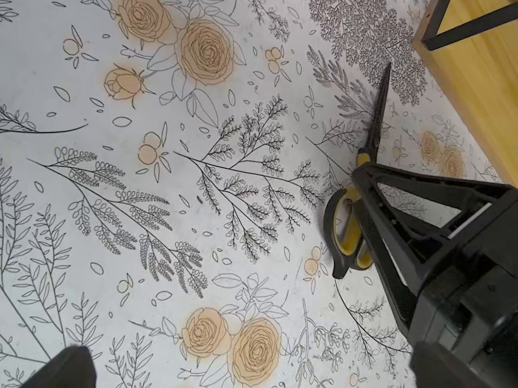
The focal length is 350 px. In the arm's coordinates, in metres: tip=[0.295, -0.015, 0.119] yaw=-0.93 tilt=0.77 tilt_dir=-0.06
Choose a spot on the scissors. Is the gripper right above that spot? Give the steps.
Scissors: pixel (343, 209)
Spot straight below the gripper: (139, 280)
Error right in the image ≈ 0.154 m
Error up in the image ≈ 0.032 m
Image right, in the arm's axes = (cos(yaw), sin(yaw)) = (cos(-0.93), sin(-0.93)) = (0.598, -0.802)
Image up, in the arm's axes = (-sin(yaw), cos(yaw)) = (0.802, 0.598)
Move = error right × image right + error up × image up = 0.154 × (0.598, -0.802) + 0.032 × (0.802, 0.598) = (0.118, -0.104) m
Goal = tip + move = (0.295, -0.015) + (0.118, -0.104) = (0.413, -0.119) m
Distance to move = √(0.118² + (-0.104)²) = 0.157 m
Lined up (within 0.02 m)? 0.157 ≥ 0.02, so no
